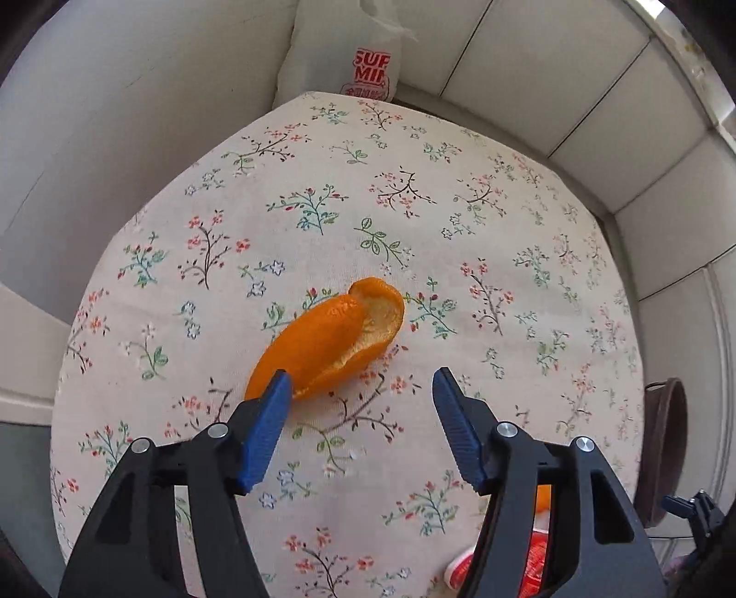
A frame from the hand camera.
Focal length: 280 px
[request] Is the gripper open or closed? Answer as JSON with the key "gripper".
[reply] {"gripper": "open"}
[request] depth from camera for the spot at <270, 178>
Measure in m.
[reply] 0.194
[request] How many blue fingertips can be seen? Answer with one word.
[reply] Two
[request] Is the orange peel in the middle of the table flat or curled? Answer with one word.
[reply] Curled
